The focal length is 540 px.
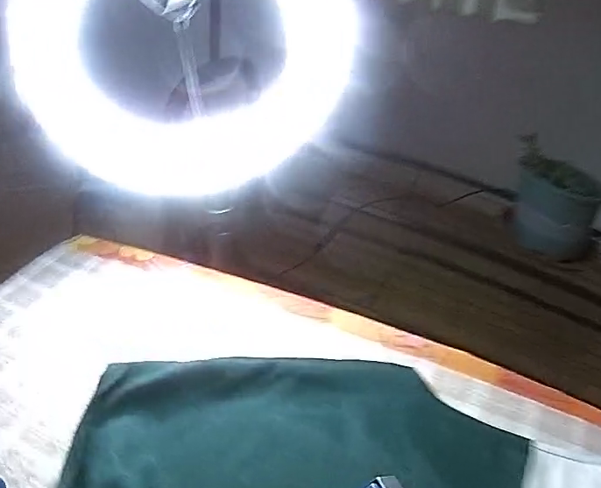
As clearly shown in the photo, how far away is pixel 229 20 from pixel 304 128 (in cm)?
12.2

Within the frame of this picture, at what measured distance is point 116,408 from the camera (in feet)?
1.12

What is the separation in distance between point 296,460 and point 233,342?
0.14 m

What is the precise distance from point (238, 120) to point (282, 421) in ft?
0.82

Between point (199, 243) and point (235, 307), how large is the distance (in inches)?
4.31

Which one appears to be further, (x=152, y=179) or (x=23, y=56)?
(x=152, y=179)

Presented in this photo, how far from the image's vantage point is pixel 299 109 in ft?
1.53

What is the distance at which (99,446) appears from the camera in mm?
309

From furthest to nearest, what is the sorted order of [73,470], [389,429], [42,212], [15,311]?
[42,212], [15,311], [389,429], [73,470]

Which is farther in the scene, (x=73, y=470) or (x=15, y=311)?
(x=15, y=311)

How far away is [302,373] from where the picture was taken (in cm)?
39.1

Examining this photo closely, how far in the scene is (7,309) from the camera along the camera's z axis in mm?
437

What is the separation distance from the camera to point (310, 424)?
352 mm

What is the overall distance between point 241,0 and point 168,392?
0.30 meters

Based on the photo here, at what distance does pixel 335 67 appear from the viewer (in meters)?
0.45

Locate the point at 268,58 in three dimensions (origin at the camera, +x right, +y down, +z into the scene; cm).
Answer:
(-2.1, -15.4, 43.0)

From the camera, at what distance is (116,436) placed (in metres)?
0.32

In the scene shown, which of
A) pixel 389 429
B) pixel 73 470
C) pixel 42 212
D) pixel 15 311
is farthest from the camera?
pixel 42 212

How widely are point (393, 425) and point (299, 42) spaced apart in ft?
0.98

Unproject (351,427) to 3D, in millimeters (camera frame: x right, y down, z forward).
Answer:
(38, 123, 354)

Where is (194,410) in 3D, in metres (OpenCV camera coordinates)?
(-0.070, 0.113, 0.349)

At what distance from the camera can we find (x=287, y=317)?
475 millimetres
